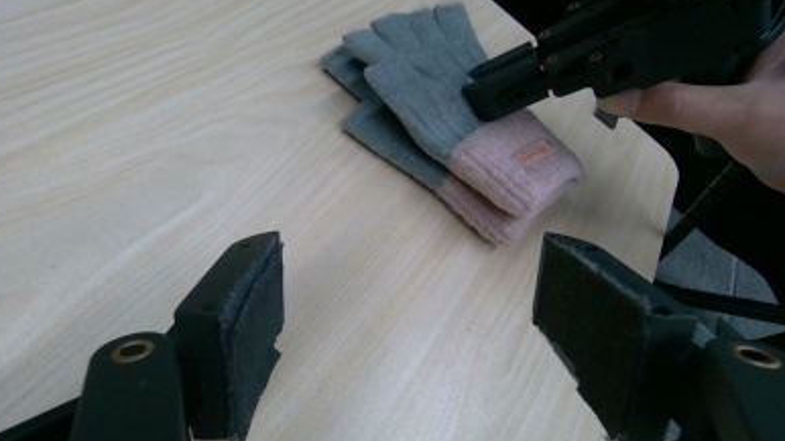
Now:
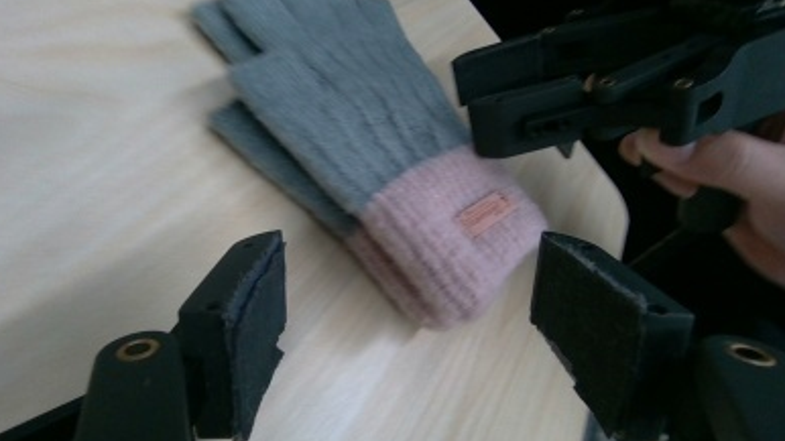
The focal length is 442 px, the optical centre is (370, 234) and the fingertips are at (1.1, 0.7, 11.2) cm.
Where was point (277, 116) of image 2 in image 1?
[396, 99]
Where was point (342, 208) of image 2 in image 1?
[436, 160]
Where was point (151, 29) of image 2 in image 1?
[304, 77]
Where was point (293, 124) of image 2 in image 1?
[406, 104]
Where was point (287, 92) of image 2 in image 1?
[402, 82]
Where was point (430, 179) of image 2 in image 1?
[493, 134]
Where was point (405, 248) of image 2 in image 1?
[479, 171]
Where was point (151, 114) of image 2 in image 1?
[312, 127]
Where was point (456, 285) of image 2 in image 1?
[517, 191]
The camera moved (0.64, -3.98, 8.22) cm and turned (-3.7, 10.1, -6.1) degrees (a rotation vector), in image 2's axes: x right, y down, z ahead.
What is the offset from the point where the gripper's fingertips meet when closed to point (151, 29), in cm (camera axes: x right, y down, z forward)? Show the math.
Match in image 1: (304, 77)
Lens distortion: small
With the camera's turn undone = (304, 77) rotated by (3.7, -10.1, 6.1) degrees = (239, 26)
Disparity in x = 239 − 151 = 88 px
Pixels from centre = 239 − 370 = -131 px
Depth = (focal length × move right − pixels from centre × move ahead) / disparity = (442 × 0.64 − (-131) × 8.22) / 88 = (282.88 − (-1076.82)) / 88 = 1359.7 / 88 = 15.5 cm
Right of the camera ≈ -7.8 cm
Down from the camera ≈ -7.3 cm
From the fingertips = (right, down, depth) − fingertips = (-7.8, -7.3, 15.5) − (1.1, 0.7, 11.2) = (-8.9, -8.0, 4.3) cm
Would the fingertips close on that exact spot? no
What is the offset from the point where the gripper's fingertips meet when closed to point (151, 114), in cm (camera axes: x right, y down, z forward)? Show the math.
Match in image 1: (312, 127)
Lens distortion: small
With the camera's turn undone = (312, 127) rotated by (3.7, -10.1, 6.1) degrees = (242, 81)
Disparity in x = 242 − 151 = 91 px
Pixels from centre = 242 − 370 = -128 px
Depth = (focal length × move right − pixels from centre × move ahead) / disparity = (442 × 0.64 − (-128) × 8.22) / 91 = (282.88 − (-1052.16)) / 91 = 1335.04 / 91 = 14.7 cm
Right of the camera = (x − centre x) × depth / focal length = (151 − 370) × 14.7 / 442 = -7.3 cm
Down from the camera = (y − centre y) × depth / focal length = (114 − 234) × 14.7 / 442 = -4.0 cm
From the fingertips = (right, down, depth) − fingertips = (-7.3, -4.0, 14.7) − (1.1, 0.7, 11.2) = (-8.4, -4.7, 3.5) cm
Would the fingertips close on that exact spot? no
